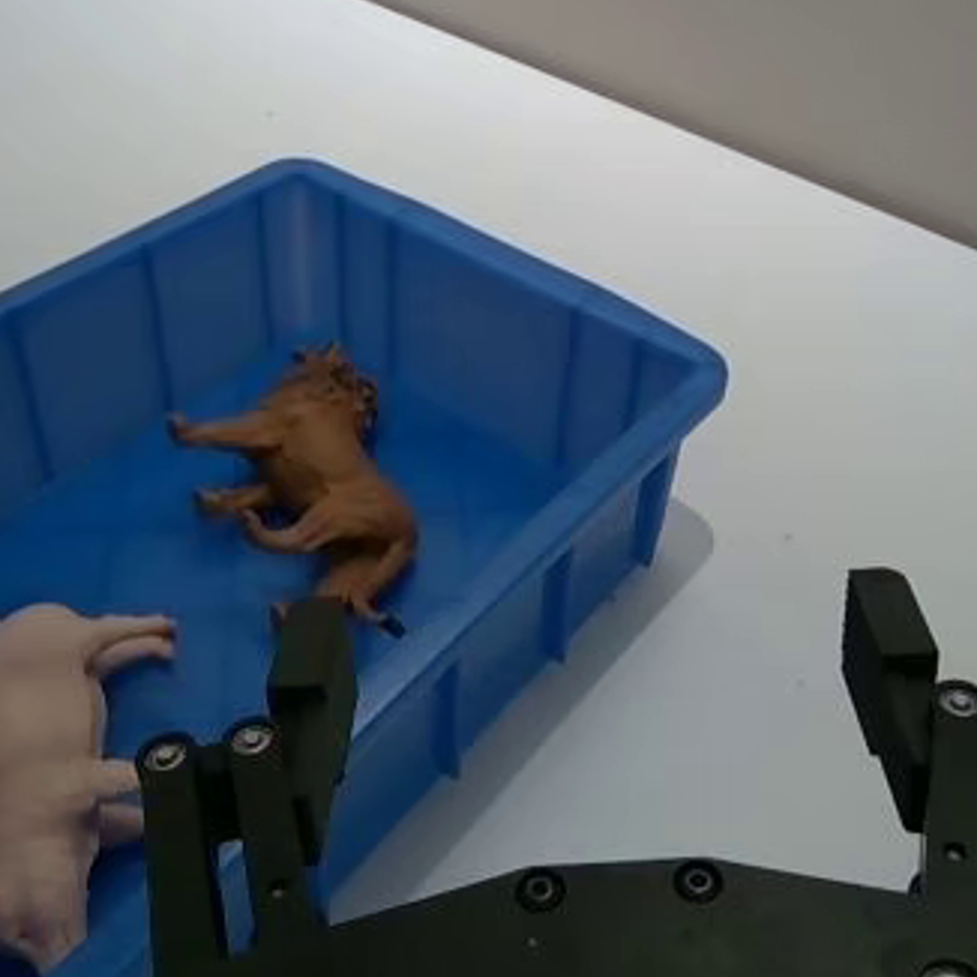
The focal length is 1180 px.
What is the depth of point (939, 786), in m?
0.142
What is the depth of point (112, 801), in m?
0.274
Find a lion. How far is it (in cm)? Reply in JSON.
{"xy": [325, 478], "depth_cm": 35.3}
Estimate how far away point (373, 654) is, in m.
0.332
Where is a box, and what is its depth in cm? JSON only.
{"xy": [513, 271], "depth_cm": 37.1}
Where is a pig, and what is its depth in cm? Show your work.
Location: (34, 768)
Edge pixels: (30, 968), (71, 611)
Apparent span = √((71 - 30)² + (968 - 611)²) = 359 px
Physical span ≈ 8.6 cm
Depth = focal length · physical span / apparent span = 1180 · 8.6 / 359 = 28.3 cm
